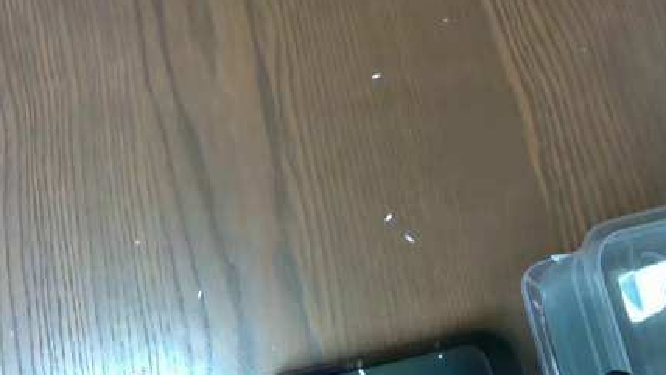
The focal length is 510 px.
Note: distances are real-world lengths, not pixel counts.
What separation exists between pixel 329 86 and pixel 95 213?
18.9 centimetres

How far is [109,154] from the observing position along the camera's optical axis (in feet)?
1.23

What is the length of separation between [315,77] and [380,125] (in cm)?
6.2

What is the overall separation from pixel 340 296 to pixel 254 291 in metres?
0.06

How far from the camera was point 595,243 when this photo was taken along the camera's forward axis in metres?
0.25

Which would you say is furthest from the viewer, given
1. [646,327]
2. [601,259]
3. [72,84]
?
[72,84]

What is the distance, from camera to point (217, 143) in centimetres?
37.6

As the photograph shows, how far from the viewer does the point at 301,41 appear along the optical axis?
400 millimetres

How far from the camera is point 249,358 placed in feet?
1.09

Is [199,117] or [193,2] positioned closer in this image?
[199,117]

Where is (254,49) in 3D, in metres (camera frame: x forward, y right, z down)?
(0.399, -0.059, -0.105)

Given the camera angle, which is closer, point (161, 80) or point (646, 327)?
point (646, 327)

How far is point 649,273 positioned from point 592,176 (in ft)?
0.27

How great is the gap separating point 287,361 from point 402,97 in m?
0.21

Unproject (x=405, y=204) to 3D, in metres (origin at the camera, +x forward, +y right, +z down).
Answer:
(0.361, 0.052, 0.013)

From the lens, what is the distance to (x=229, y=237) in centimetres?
35.6

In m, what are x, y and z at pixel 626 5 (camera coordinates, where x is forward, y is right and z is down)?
(0.409, 0.244, -0.152)

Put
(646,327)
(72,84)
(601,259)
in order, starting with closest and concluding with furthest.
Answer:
1. (601,259)
2. (646,327)
3. (72,84)

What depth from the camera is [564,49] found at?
39.7 centimetres

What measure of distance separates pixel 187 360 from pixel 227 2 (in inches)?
10.57

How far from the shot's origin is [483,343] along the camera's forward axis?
1.087 feet

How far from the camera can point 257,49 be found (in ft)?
1.31

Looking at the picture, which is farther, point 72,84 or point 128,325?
point 72,84
